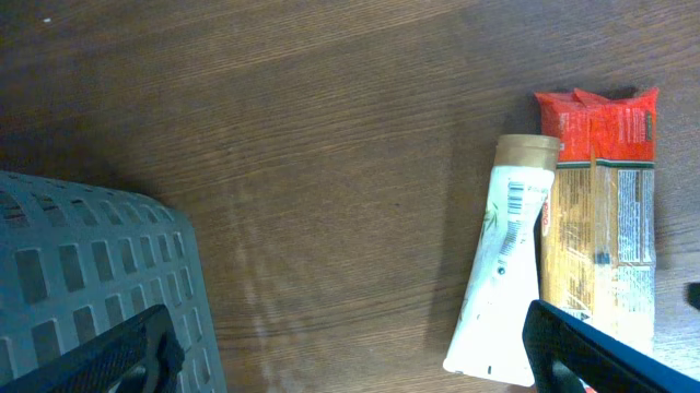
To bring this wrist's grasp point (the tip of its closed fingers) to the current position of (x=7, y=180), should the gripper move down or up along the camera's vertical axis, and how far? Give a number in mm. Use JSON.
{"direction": "up", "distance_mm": 43}

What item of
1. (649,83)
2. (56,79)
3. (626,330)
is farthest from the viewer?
(56,79)

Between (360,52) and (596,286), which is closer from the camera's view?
(596,286)

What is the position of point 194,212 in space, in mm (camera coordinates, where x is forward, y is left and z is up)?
(365, 162, -15)

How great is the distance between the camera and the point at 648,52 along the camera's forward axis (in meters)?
0.314

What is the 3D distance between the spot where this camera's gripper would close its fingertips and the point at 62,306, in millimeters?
175

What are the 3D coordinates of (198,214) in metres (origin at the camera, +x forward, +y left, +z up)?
(0.364, 0.158, -0.018)

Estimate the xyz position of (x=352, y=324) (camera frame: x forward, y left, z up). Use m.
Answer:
(0.345, -0.001, -0.124)

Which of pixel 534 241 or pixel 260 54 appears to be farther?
pixel 260 54

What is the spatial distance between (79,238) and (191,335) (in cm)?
13.4

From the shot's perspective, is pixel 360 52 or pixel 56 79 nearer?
pixel 360 52

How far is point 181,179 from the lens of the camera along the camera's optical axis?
0.367 meters

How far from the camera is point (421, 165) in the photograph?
13.29 inches

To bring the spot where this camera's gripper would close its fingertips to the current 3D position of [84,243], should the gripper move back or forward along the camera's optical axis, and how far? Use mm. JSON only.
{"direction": "forward", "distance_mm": 113}

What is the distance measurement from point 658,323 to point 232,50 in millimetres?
476

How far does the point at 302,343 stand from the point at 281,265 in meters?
0.080

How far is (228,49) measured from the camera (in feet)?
1.185

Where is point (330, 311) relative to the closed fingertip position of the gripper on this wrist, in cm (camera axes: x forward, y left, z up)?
(25.2, 2.0, -7.8)

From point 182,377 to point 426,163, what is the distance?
0.888 ft

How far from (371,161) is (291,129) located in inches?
3.37

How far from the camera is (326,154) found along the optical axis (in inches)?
13.72

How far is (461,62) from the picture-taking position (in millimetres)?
333

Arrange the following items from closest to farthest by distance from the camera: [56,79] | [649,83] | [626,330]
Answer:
[626,330], [649,83], [56,79]

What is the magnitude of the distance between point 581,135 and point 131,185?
0.431 m

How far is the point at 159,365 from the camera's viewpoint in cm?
9.0

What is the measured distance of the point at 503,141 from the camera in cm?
29.2

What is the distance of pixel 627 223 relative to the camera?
28.4cm
